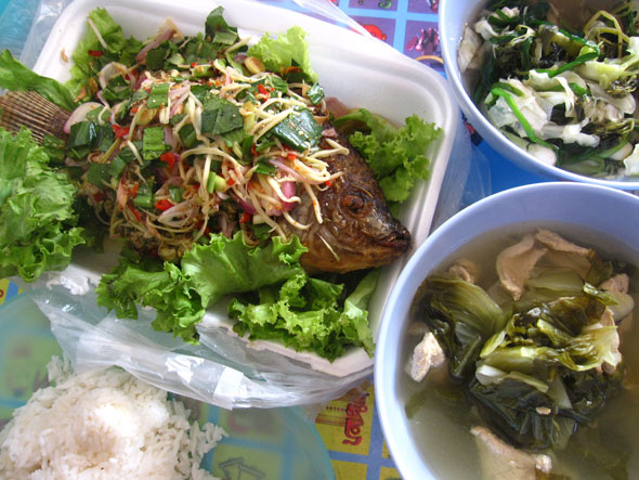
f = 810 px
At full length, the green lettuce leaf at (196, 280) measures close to 0.12 metres.
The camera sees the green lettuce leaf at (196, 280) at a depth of 0.47 metres.
